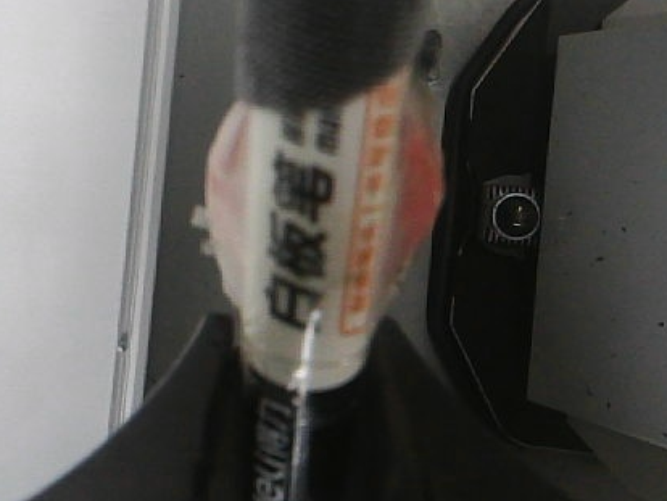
**How much further from the lens than point (70, 174) is point (571, 329) (centimeters)? No need to be exact. Leave out the unit.**
43

**how about point (406, 390), is it farther than 4 centimeters from the camera
(yes/no)**
Yes.

**Measure point (369, 360) to point (506, 347), straight line. (Unit: centimeters) No need to be exact. Leave out the unit.**
81

